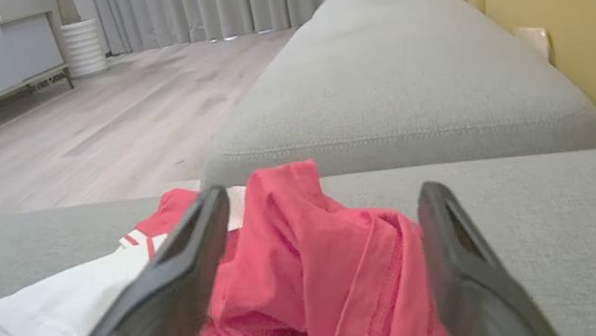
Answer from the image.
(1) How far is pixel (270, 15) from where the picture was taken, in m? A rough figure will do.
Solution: 3.78 m
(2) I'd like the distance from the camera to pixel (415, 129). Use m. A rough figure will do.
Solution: 0.60 m
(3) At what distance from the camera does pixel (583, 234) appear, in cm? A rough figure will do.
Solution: 28 cm
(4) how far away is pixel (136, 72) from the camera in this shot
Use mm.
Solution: 3172 mm
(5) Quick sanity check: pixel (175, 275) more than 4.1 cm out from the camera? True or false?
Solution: true
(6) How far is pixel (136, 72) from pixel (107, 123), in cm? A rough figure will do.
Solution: 111 cm
